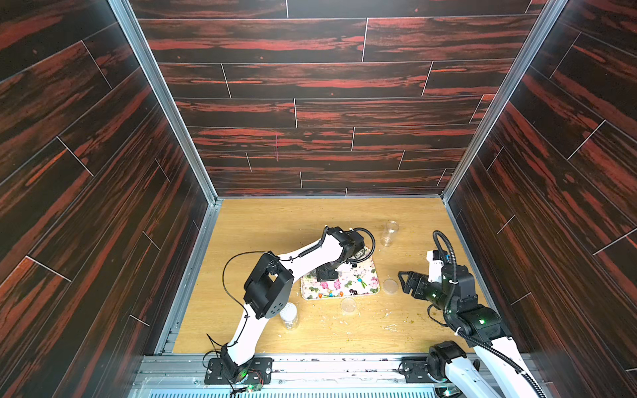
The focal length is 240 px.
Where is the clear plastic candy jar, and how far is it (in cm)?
(390, 228), 99.8 cm
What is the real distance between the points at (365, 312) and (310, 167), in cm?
64.5
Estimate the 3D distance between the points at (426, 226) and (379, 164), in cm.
35.6
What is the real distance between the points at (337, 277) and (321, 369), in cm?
28.7
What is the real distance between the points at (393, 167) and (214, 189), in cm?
87.1
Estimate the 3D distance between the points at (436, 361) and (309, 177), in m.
0.846
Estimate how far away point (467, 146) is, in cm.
102.4
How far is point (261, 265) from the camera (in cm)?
54.3
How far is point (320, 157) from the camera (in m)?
1.046
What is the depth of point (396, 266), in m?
0.970
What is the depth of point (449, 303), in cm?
56.2
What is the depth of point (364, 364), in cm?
77.7
